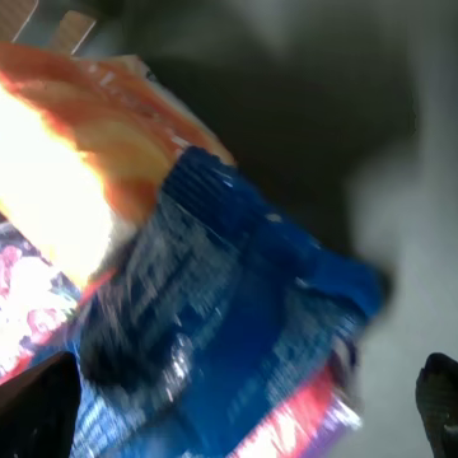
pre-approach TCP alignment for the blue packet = left by 7 millimetres, up by 17 millimetres
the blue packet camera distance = 83 millimetres
